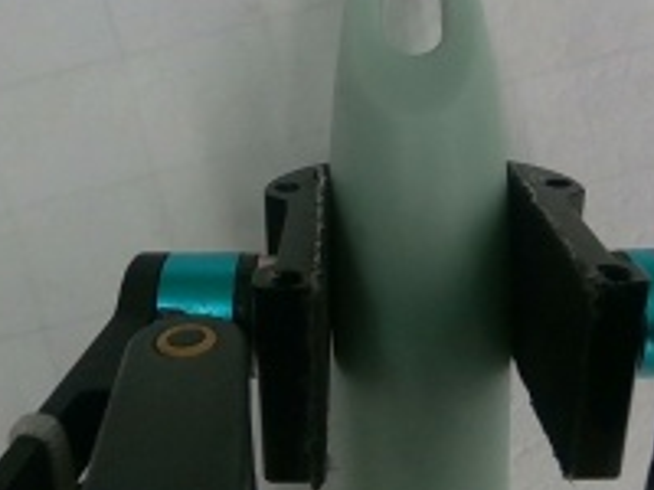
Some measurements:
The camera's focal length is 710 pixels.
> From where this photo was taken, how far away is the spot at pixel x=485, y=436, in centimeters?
9.1 cm
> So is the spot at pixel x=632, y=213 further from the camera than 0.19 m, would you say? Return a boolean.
false
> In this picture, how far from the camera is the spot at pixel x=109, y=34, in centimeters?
11.1 cm
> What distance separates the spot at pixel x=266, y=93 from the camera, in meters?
0.112 m
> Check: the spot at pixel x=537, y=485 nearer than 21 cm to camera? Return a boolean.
true
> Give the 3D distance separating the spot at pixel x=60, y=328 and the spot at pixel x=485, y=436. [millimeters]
69 mm
